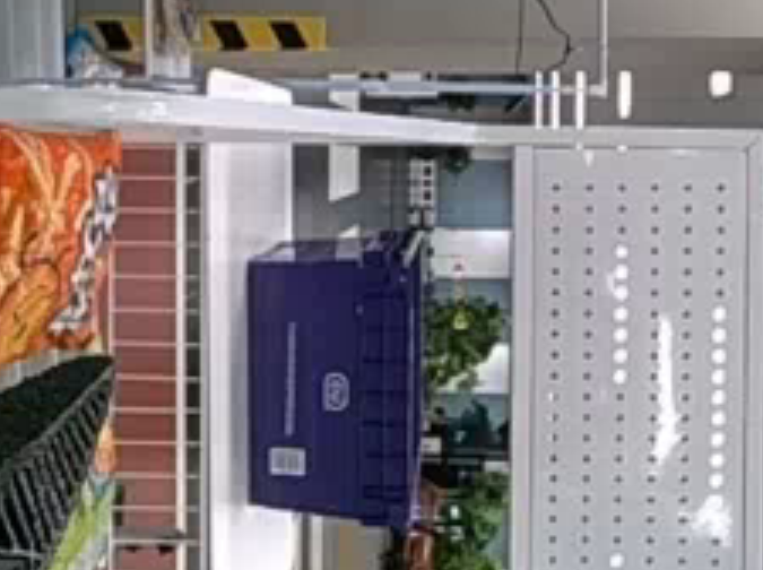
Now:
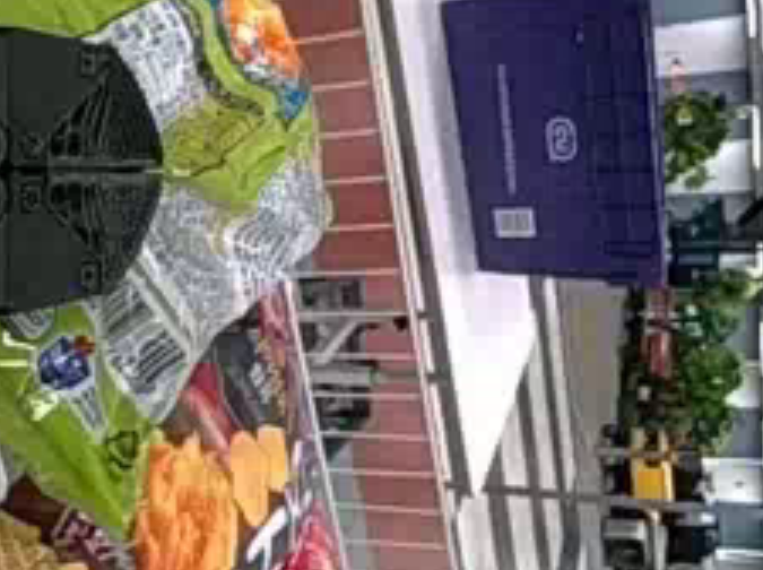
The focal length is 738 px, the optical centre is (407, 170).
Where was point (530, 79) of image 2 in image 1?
[315, 338]
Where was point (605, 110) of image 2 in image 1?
[374, 371]
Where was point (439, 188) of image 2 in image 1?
[224, 429]
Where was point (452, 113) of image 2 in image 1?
[245, 358]
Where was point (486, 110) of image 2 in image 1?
[275, 358]
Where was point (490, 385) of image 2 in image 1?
out of view
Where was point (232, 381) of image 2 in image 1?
out of view
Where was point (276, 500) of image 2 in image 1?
out of view
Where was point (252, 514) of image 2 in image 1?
out of view
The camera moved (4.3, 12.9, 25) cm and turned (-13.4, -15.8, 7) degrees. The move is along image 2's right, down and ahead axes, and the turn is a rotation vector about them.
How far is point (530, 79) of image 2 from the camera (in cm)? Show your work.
Match in image 1: (315, 338)
Lens distortion: small
With the camera's turn undone = (315, 338) rotated by (13.4, 15.8, -7) degrees = (530, 160)
Shift in y = 160 - 79 = 81 px
Pixels from centre = 160 - 170 = -10 px
Depth = (focal length × move down - pixels from centre × move ahead) / shift = (738 × 12.9 - (-10) × 25) / 81 = (9520.2 - (-250)) / 81 = 9770.2 / 81 = 120.6 cm
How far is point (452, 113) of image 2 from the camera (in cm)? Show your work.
Match in image 1: (245, 358)
Lens distortion: small
With the camera's turn undone = (245, 358) rotated by (13.4, 15.8, -7) degrees = (466, 184)
Shift in y = 184 - 113 = 71 px
Pixels from centre = 184 - 170 = 14 px
Depth = (focal length × move down - pixels from centre × move ahead) / shift = (738 × 12.9 - 14 × 25) / 71 = (9520.2 - 350) / 71 = 9170.2 / 71 = 129.2 cm
